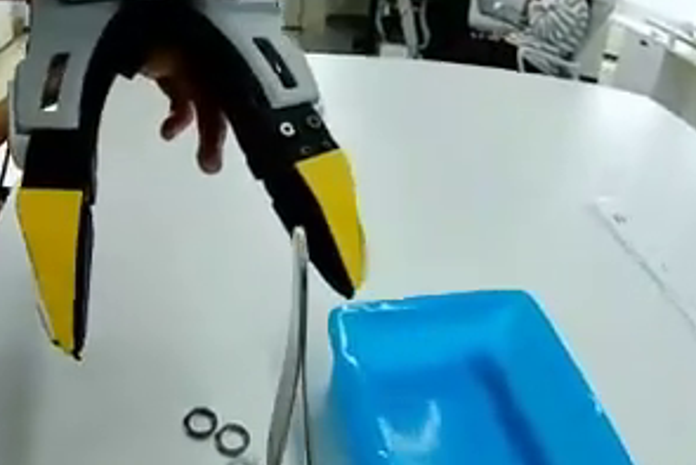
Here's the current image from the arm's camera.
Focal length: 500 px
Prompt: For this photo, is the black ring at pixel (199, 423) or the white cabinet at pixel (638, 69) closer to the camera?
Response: The black ring

